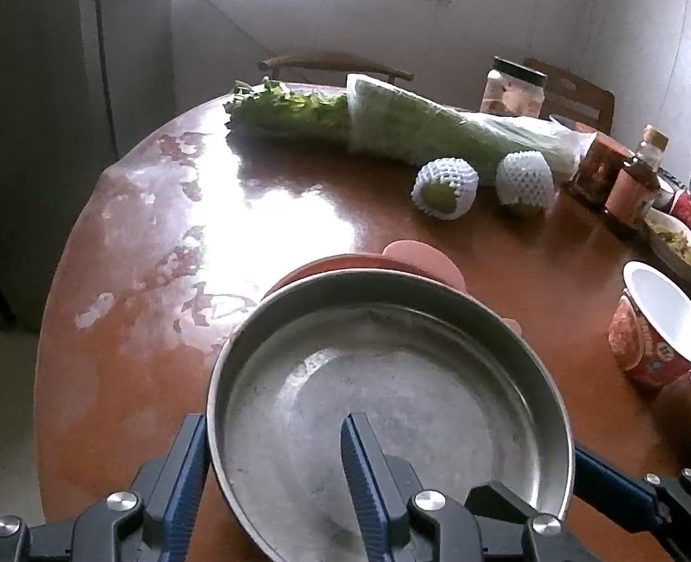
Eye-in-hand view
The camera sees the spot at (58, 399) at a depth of 0.162 m.
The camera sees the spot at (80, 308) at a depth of 0.210 m.
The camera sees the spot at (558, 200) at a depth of 0.466 m.
